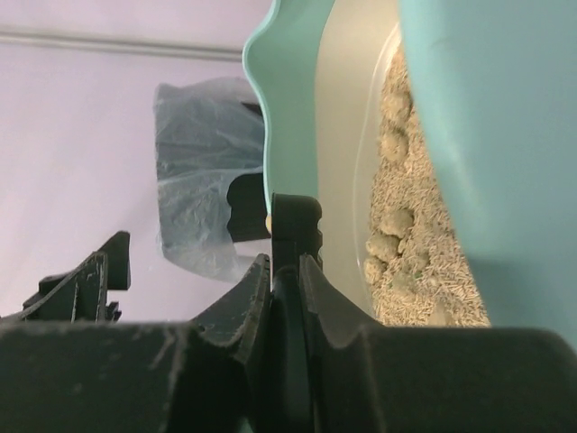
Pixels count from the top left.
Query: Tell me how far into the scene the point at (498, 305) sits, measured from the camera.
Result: about 109 mm
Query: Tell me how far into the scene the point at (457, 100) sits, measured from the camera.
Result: about 106 mm
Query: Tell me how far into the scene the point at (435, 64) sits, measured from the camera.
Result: about 108 mm
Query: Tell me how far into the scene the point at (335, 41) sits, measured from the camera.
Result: about 389 mm
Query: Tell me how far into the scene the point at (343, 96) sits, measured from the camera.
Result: about 418 mm
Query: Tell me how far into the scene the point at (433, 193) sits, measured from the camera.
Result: about 330 mm
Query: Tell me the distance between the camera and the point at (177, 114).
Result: about 399 mm
